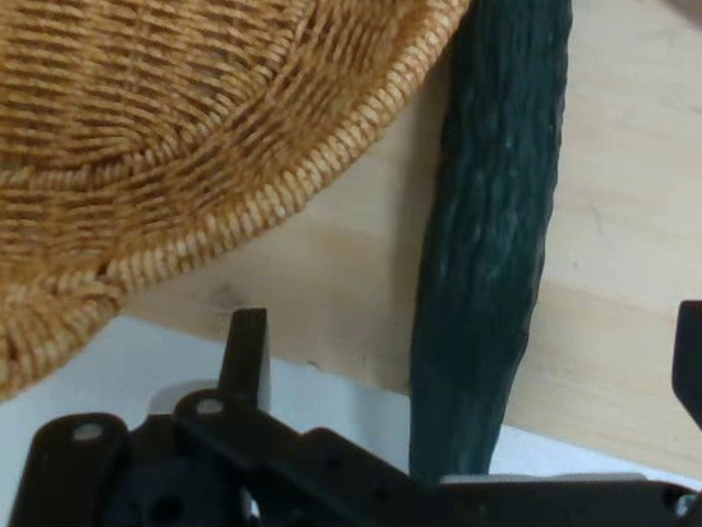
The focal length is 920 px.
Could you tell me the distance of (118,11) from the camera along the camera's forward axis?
281mm

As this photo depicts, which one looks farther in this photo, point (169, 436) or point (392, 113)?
point (392, 113)

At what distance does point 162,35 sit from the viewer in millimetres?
281

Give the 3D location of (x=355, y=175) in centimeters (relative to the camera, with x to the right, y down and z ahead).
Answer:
(0.1, -2.7, 28.1)

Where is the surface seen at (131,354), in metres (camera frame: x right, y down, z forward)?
(-0.065, 0.027, 0.273)

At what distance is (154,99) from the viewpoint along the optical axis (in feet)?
0.915

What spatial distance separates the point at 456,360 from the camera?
0.253 metres

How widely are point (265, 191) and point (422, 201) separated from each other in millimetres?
85

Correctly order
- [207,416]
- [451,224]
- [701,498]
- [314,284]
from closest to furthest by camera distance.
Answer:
[701,498] → [207,416] → [451,224] → [314,284]

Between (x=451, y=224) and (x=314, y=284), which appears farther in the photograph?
(x=314, y=284)

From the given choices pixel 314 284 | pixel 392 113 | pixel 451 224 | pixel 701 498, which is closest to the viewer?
pixel 701 498

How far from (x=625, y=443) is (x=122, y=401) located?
0.147 meters

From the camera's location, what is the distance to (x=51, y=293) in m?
0.201

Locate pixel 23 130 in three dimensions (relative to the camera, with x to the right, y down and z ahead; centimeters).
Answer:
(-9.9, -4.0, 27.6)

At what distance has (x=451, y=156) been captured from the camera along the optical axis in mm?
261

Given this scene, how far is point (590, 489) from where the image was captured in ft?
0.387

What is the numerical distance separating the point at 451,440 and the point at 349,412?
0.033 metres

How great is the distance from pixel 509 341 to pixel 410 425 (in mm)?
42

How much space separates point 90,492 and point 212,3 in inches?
7.96

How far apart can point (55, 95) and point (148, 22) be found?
0.119 feet

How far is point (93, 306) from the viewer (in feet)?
0.641

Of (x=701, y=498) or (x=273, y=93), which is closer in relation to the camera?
(x=701, y=498)

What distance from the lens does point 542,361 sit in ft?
0.912
